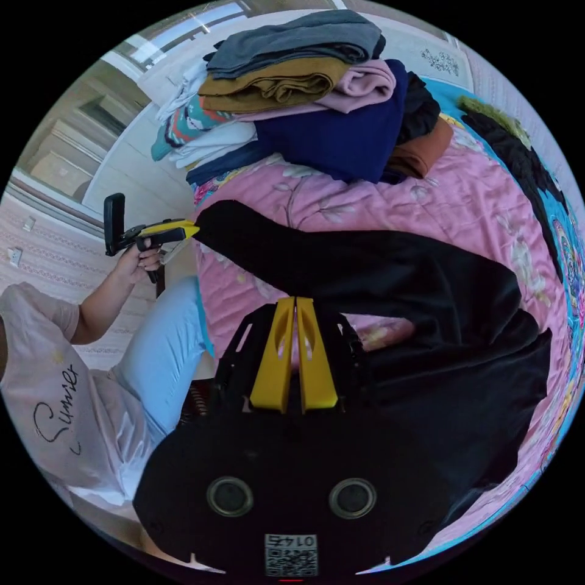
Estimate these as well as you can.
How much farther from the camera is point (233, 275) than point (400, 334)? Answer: 0.090 m.
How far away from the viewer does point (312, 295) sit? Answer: 0.221 m.
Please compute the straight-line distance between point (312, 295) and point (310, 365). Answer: 0.154 m.
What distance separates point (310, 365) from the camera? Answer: 0.072 m.
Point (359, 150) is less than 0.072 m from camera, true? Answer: No.
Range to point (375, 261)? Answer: 0.201 m.
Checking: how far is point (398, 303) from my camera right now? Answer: 0.187 m.
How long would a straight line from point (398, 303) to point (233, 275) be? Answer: 0.248 m.
